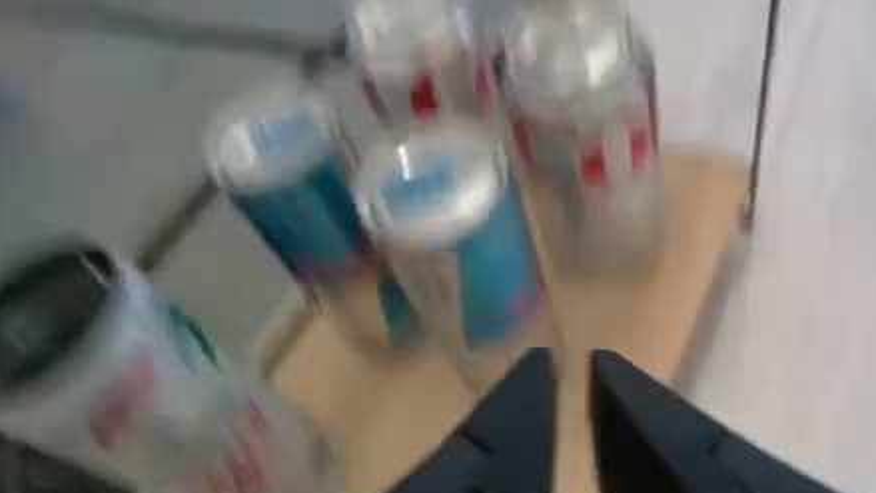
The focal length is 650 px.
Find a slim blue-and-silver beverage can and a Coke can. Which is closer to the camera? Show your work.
Slim blue-and-silver beverage can: at (436, 188), depth ~ 21.5 cm
Coke can: at (577, 56), depth ~ 25.6 cm
Depths: 21.5 < 25.6
Answer: slim blue-and-silver beverage can
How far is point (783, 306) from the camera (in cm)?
37.3
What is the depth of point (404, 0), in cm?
31.2
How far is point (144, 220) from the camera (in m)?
1.742
